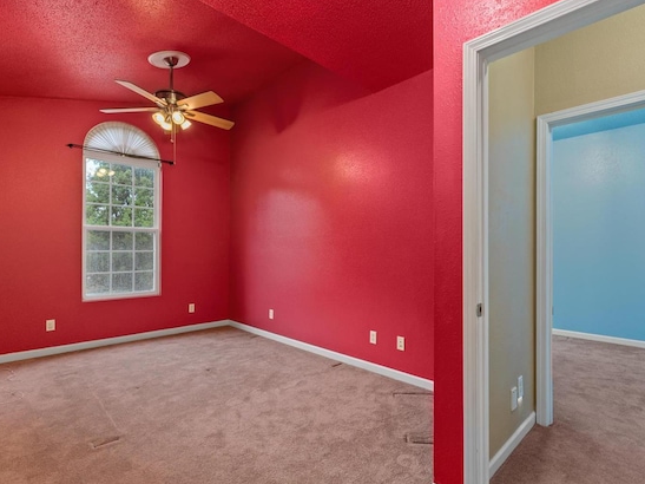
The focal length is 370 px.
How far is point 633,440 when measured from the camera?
2.28 m

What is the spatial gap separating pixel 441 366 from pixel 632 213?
445 centimetres

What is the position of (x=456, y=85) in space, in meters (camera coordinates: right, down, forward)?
(0.59, -0.68, 1.63)

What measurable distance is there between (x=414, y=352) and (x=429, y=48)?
7.90 ft

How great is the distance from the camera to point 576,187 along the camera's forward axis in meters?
5.00

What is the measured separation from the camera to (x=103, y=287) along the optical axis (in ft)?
14.8

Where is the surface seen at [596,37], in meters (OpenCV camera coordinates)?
(1.70, -1.27, 2.31)

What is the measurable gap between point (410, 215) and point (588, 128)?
3.09m

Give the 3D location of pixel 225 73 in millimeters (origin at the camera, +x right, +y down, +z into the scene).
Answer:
(-1039, -1804, 4007)

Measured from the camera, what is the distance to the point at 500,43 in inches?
59.4

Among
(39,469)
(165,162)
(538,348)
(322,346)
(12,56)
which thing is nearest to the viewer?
(39,469)

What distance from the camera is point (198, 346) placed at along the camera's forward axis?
14.4 feet

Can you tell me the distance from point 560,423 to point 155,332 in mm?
4441

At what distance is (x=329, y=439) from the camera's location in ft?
7.48

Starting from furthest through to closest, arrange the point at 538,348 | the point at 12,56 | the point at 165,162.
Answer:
the point at 165,162 > the point at 12,56 > the point at 538,348

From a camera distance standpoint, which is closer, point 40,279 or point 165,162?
point 40,279

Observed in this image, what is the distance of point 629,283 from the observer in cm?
459

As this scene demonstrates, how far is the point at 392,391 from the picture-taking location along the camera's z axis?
3.04m

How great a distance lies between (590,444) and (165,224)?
4.81 metres

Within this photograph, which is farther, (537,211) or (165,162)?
(165,162)

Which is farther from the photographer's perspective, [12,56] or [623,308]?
[623,308]

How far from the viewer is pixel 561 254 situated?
5.11 meters

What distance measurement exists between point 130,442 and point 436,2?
294cm
